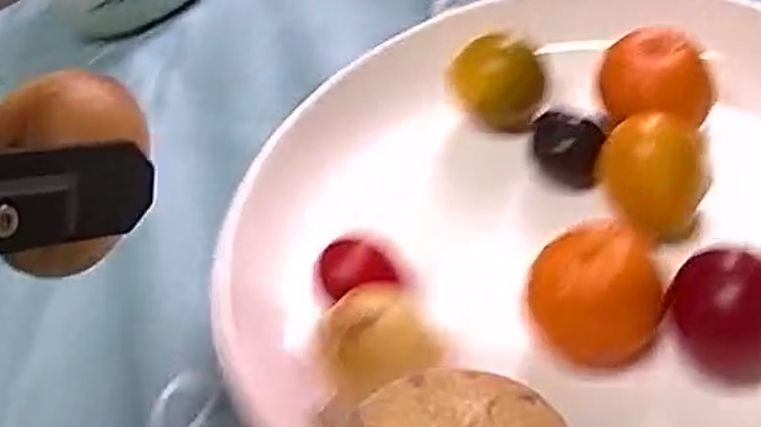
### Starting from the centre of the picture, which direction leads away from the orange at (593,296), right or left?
Left

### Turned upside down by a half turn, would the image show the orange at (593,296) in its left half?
Yes

